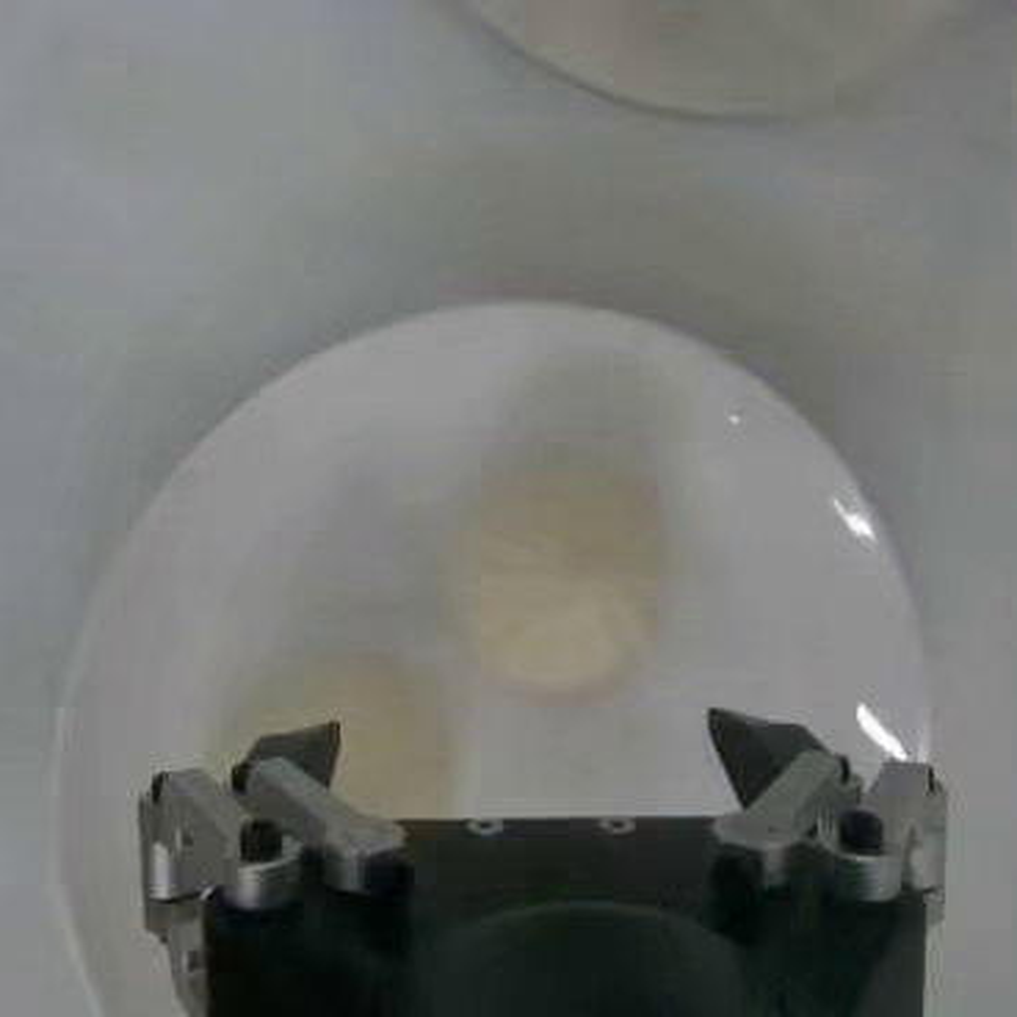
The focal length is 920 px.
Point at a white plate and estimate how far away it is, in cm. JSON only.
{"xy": [274, 612], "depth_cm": 30.2}
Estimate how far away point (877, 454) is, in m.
0.374
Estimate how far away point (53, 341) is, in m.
0.292
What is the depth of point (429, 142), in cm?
32.6
